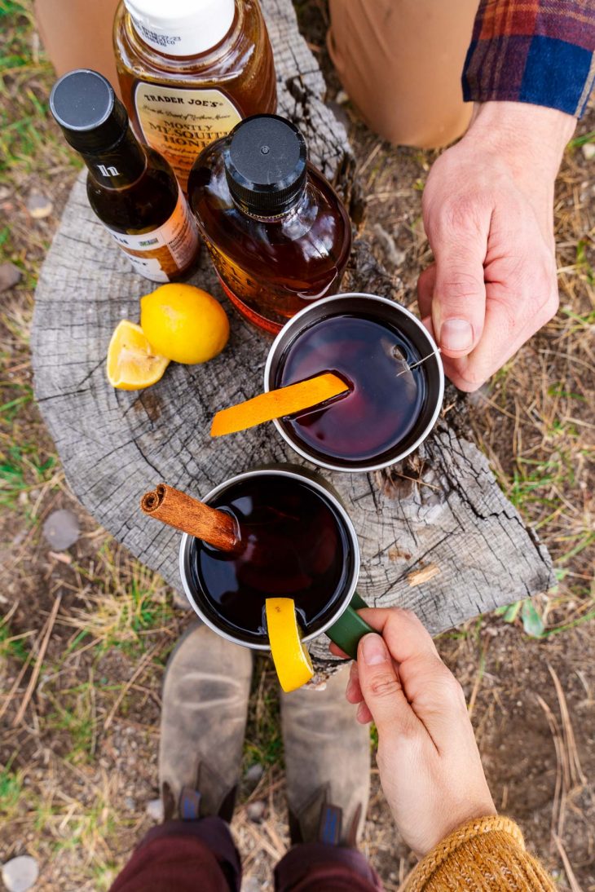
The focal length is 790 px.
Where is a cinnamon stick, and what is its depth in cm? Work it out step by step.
Pixel: (191, 516)
Opposite edges: (144, 493), (239, 540)
Size in the image = √((239 - 144)² + (540 - 493)²) = 106 px
True size ≈ 4.7 cm
Distance from the camera = focal length × true size / size in the image = 790 × 4.7 / 106 = 35.0 cm
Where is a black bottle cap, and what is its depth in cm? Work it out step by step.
Pixel: (265, 164)
Opposite edges: (263, 114), (266, 216)
Size in the image = √((266 - 263)² + (216 - 114)²) = 102 px
True size ≈ 4.4 cm
Distance from the camera = focal length × true size / size in the image = 790 × 4.4 / 102 = 34.1 cm
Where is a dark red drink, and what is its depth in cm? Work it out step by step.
Pixel: (275, 558)
Opposite edges: (218, 627), (323, 495)
Size in the image = √((323 - 218)² + (627 - 495)²) = 169 px
True size ≈ 9.0 cm
Distance from the camera = focal length × true size / size in the image = 790 × 9.0 / 169 = 42.1 cm
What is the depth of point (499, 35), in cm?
47.2
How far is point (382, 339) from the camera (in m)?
0.441
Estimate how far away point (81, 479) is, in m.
0.481
